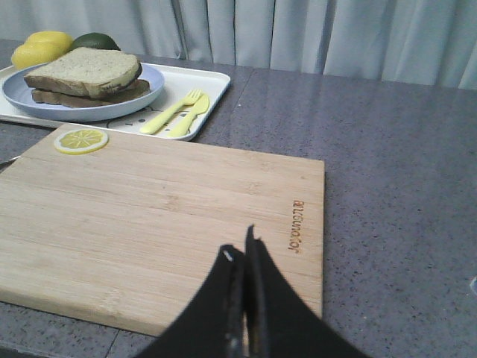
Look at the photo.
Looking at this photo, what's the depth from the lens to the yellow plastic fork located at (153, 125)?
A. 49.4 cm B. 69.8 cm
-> A
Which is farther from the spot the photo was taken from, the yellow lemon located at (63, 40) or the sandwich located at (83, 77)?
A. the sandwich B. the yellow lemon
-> B
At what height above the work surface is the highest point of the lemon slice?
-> 2.0 cm
